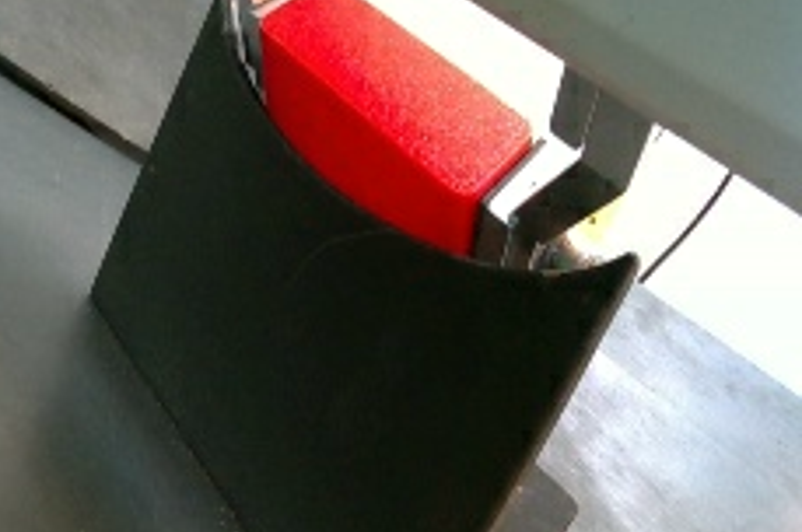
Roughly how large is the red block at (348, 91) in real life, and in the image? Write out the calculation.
Actual size ≈ 5.9 cm
Endpoints: (265, 31), (485, 192)
Apparent size = √((485 − 265)² + (192 − 31)²) = 273 px
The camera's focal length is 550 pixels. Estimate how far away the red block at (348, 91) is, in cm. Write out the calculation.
Distance from the camera = focal length × actual size ÷ apparent size = 550 × 5.9 ÷ 273 = 11.9 cm
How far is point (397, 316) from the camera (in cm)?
10.8
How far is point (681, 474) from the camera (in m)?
0.319
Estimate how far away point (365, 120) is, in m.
0.112
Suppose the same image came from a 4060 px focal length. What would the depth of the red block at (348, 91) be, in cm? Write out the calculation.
Distance from the camera = focal length × actual size ÷ apparent size = 4060 × 5.9 ÷ 273 = 87.7 cm
